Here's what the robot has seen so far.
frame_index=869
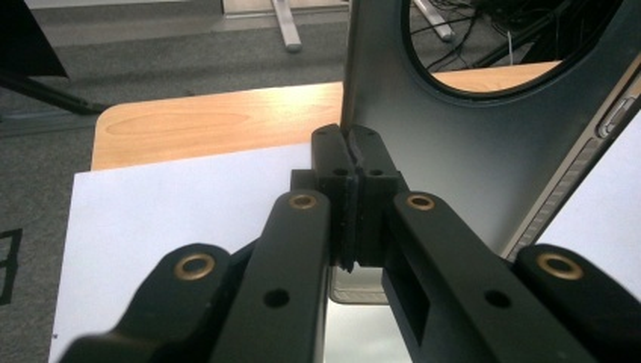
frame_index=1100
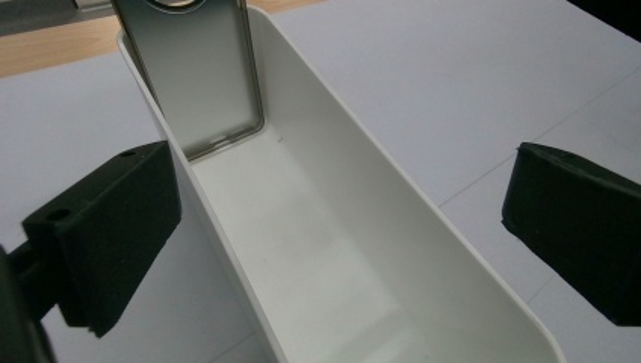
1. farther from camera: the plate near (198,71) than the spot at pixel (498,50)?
No
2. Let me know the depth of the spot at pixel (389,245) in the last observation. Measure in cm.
About 20.2cm
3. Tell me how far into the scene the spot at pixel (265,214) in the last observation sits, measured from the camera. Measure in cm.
About 24.5cm
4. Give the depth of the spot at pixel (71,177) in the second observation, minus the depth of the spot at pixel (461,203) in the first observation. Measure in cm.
8.2cm
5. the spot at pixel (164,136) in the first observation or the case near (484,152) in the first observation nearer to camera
The case near (484,152) in the first observation
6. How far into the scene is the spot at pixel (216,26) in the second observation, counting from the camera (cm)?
About 22.3cm
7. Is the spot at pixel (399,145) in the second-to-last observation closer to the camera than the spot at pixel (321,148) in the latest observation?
Yes
